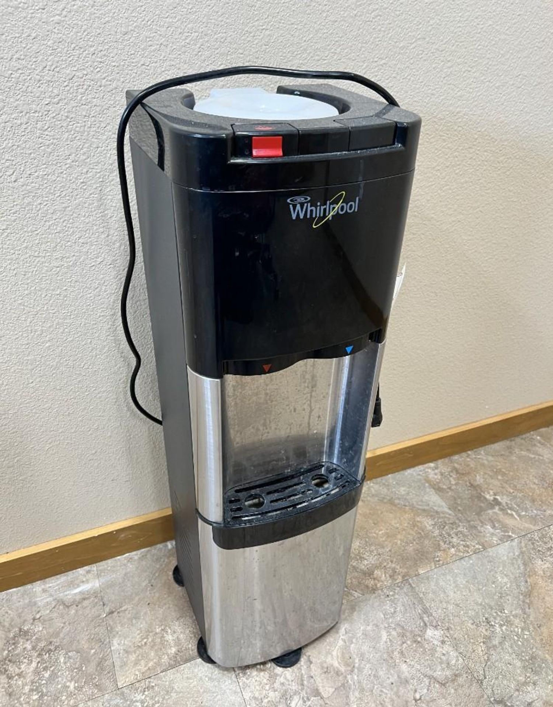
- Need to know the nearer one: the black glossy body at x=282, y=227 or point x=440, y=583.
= black glossy body at x=282, y=227
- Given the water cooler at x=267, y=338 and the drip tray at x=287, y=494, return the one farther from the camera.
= drip tray
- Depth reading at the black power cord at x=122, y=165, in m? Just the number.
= 1.3
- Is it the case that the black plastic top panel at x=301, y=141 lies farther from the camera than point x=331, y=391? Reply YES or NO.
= NO
